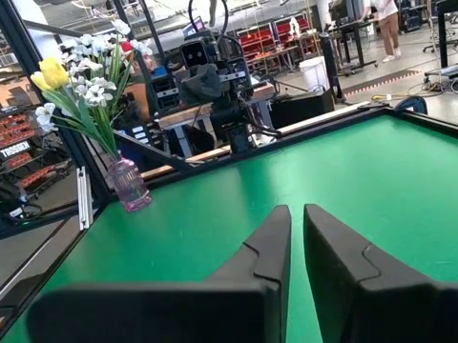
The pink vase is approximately 56 millimetres in width.
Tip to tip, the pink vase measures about 111 millimetres.
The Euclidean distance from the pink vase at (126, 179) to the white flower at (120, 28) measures 315 millimetres.
